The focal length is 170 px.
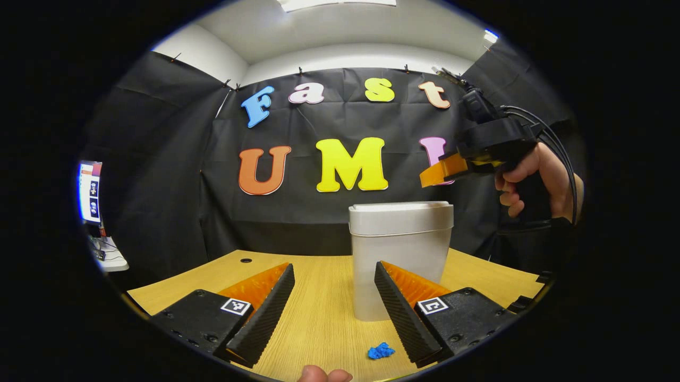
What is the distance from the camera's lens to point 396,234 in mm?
238

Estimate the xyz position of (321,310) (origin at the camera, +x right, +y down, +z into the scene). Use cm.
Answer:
(-4.1, 31.8, 31.8)

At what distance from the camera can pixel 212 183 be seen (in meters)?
0.720

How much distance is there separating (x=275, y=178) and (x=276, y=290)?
76.3 centimetres

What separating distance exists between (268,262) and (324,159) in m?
0.587

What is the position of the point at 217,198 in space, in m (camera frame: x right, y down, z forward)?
(-0.634, 0.019, 0.724)

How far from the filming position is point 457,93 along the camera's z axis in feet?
2.389

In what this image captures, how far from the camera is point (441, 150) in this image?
0.756 m

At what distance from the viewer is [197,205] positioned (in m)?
0.680

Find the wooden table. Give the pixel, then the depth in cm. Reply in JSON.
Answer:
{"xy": [319, 319], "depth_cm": 28.2}

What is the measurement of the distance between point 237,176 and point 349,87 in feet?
2.922

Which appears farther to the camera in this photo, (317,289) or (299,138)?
(299,138)

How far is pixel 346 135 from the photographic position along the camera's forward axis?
2.699ft

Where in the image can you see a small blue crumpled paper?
[380, 350]

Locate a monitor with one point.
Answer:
[89,191]

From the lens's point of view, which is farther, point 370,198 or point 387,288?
point 370,198

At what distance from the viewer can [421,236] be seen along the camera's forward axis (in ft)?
0.778

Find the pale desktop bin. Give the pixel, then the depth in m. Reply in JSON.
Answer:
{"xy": [399, 261], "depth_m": 0.241}

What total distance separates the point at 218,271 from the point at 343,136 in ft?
2.916

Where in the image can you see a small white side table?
(109, 257)

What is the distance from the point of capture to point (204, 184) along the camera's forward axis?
72.0 centimetres

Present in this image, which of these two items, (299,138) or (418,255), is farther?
(299,138)
